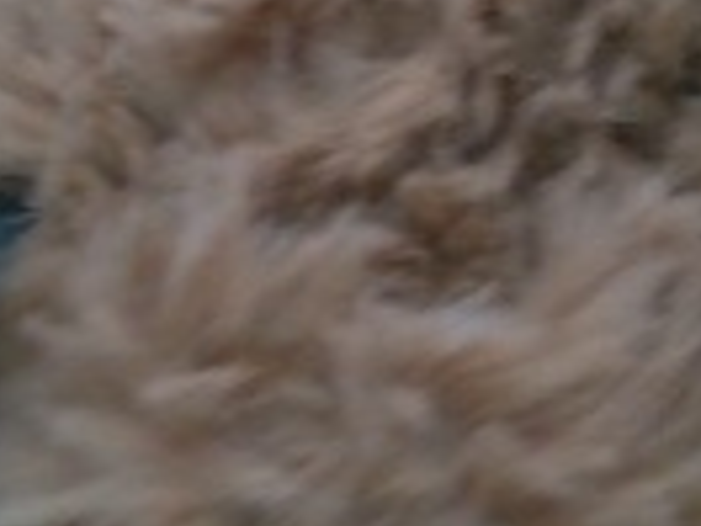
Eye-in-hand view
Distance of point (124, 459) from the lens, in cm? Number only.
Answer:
7.6
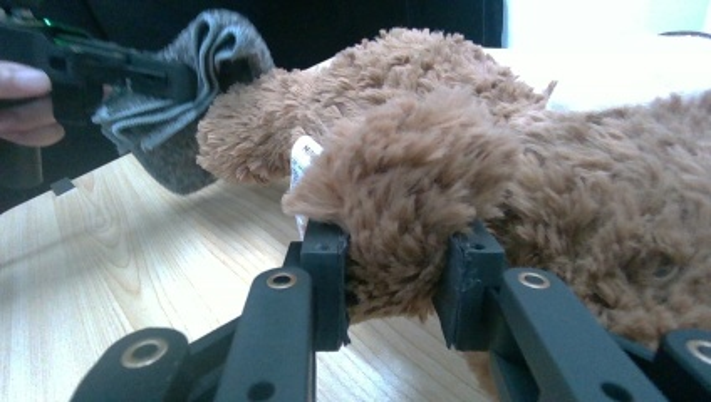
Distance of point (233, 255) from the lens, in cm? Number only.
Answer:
26.1
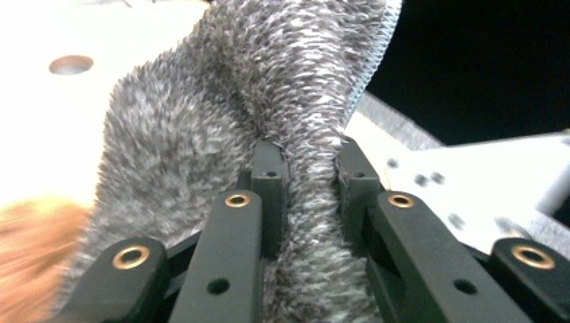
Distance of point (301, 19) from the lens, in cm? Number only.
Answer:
10.2
